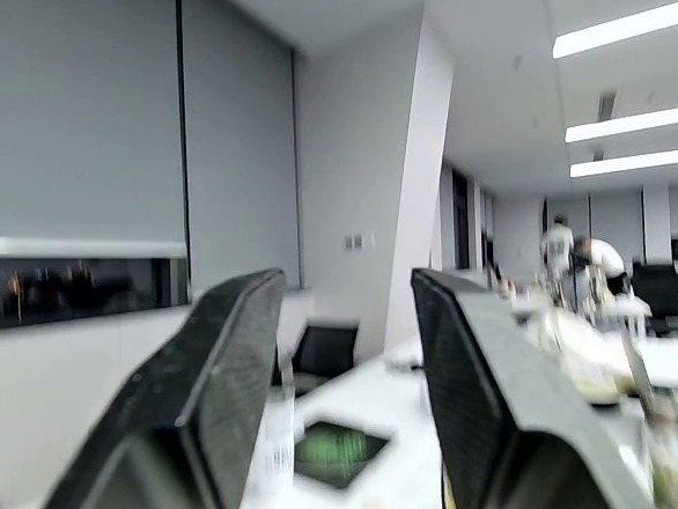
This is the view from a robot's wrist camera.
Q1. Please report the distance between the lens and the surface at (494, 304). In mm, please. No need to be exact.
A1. 70 mm.

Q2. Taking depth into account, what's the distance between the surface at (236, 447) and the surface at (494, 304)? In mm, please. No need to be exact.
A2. 58 mm.

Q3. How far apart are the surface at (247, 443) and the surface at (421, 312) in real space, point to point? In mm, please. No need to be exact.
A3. 50 mm.

